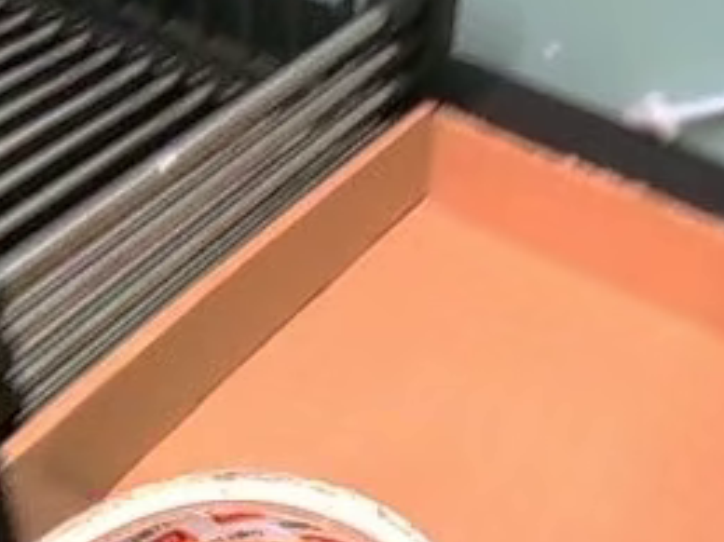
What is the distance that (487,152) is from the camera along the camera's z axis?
0.388 meters

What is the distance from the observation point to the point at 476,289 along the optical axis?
378 mm

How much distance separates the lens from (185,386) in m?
0.320

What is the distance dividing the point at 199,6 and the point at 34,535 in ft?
0.803

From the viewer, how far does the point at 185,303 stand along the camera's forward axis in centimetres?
30.7

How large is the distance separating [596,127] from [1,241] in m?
0.243

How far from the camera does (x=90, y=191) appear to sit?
0.401 metres

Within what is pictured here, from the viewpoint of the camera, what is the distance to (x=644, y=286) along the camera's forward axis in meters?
0.376

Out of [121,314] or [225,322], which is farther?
[225,322]

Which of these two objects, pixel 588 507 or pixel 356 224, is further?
pixel 356 224

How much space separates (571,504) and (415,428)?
0.170ft

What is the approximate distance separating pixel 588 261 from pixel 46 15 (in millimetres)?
257

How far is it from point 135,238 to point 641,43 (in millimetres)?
259

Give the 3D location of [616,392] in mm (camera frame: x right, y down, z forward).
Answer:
(81, 39, 343)

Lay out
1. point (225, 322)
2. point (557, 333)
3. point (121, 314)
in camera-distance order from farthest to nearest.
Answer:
point (557, 333), point (225, 322), point (121, 314)

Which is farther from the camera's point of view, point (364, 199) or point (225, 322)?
point (364, 199)

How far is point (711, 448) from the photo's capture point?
32.6 cm

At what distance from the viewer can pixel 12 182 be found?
15.36 inches

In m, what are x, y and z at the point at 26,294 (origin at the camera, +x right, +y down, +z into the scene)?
(-0.078, 0.006, 0.266)

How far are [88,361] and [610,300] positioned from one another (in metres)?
0.178

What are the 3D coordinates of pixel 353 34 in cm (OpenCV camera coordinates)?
(-0.2, -7.4, 35.1)

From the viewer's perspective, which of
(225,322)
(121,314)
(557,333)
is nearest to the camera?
(121,314)

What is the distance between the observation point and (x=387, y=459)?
0.317 meters
